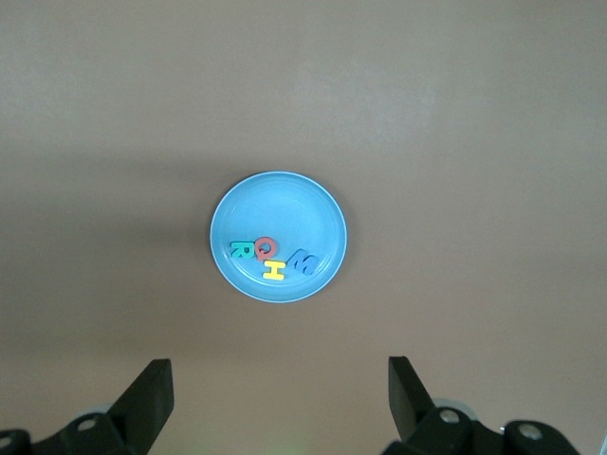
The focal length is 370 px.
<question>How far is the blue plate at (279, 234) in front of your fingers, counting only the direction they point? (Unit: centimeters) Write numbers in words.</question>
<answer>Thirty-nine centimetres.</answer>
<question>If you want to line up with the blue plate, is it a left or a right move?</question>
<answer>Left.</answer>
